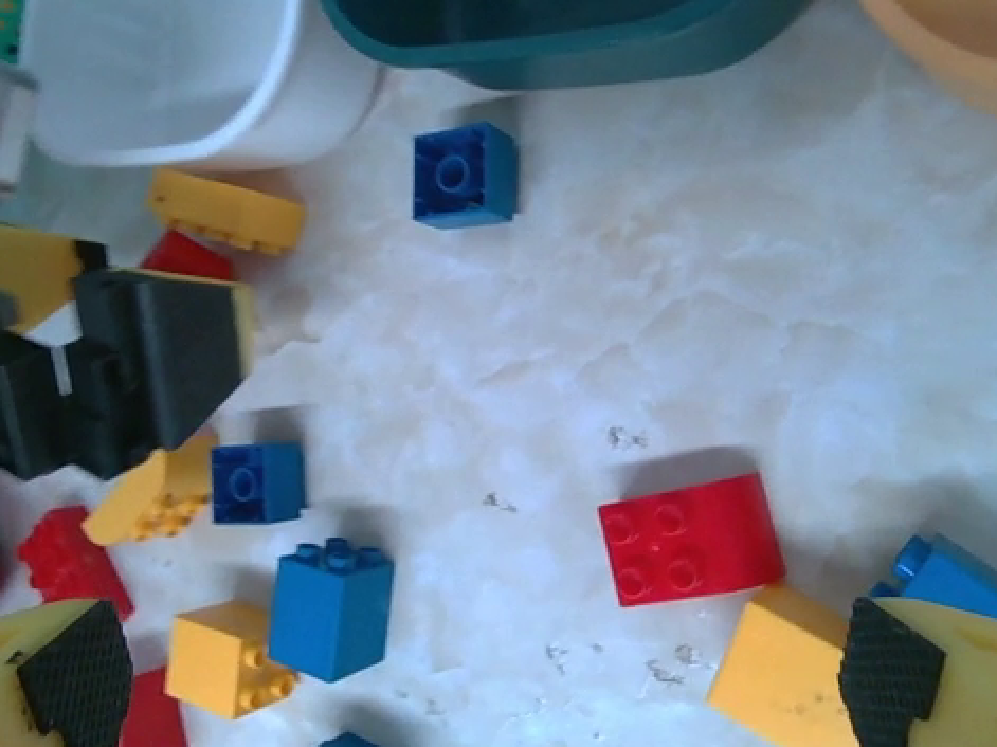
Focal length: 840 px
Question: Which direction, left or right as seen in the image, should the red lego at pixel <697, 540> be nudged to get it farther from the blue brick at pixel <329, 608>?
Answer: Right

Question: To pan the camera from the blue brick at pixel <329, 608> toward the red lego at pixel <697, 540>, which way should it not turn, right or left?
Answer: Left

